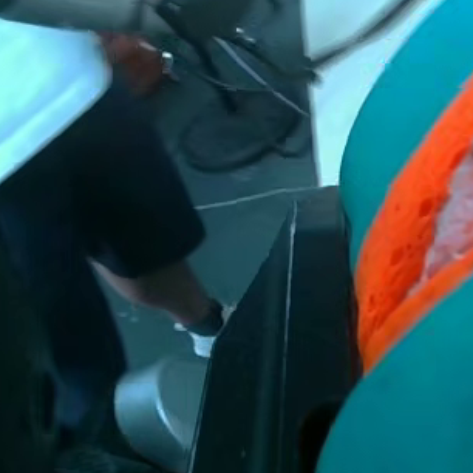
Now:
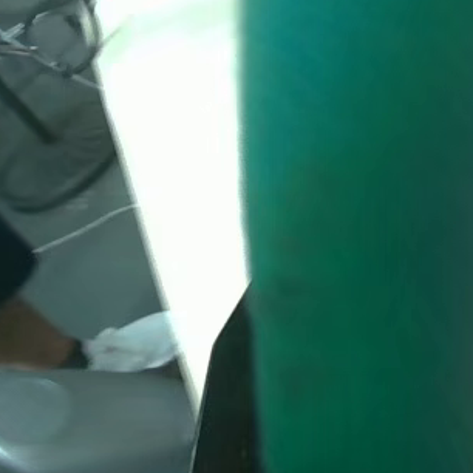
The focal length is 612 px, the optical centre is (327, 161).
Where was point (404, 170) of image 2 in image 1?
out of view
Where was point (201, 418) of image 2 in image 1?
on the gripper
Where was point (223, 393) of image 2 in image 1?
on the gripper
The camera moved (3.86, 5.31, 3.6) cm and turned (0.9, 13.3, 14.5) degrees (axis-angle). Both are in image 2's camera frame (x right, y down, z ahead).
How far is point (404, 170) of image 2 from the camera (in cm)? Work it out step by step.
Same point in image 1: out of view, so can't triangulate
Depth by eye ≈ 6.7 cm
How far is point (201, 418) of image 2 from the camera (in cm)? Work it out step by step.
Same point in image 1: it moves with the camera, so can't triangulate
Depth by eye ≈ 6.4 cm
